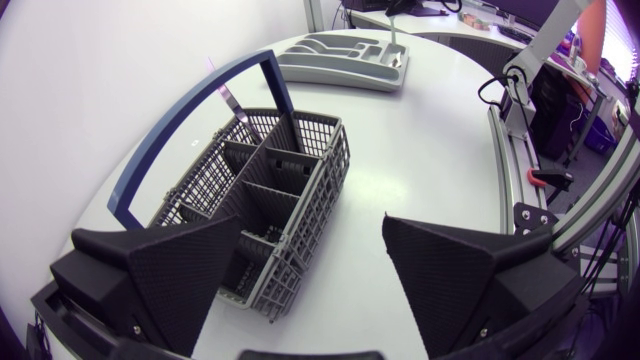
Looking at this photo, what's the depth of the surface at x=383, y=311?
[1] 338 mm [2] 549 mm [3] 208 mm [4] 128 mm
3
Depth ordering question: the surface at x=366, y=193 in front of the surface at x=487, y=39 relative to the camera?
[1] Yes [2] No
1
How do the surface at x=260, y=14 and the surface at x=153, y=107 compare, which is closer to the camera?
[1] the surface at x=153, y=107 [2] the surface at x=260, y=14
1
